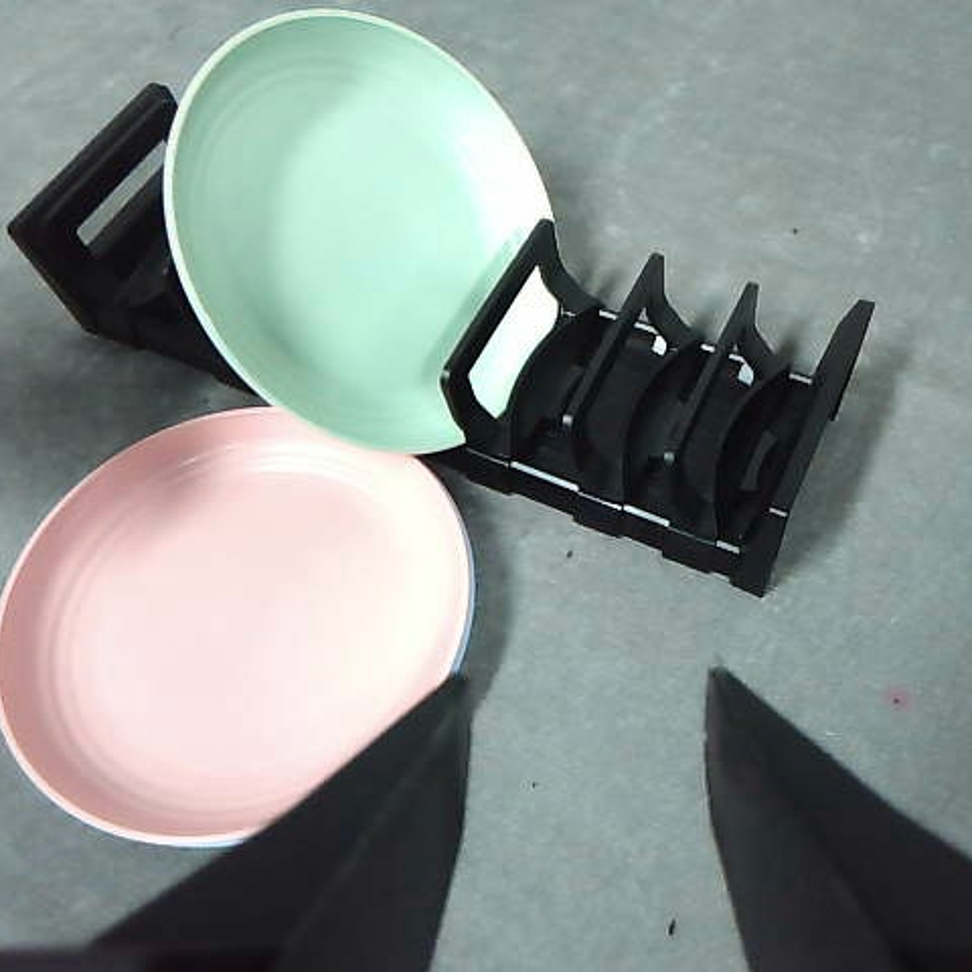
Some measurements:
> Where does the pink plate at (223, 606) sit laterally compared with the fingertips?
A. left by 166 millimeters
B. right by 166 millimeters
A. left by 166 millimeters
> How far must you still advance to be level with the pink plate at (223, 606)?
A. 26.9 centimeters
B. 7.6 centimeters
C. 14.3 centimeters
A. 26.9 centimeters
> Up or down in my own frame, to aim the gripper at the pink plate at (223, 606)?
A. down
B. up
A. down
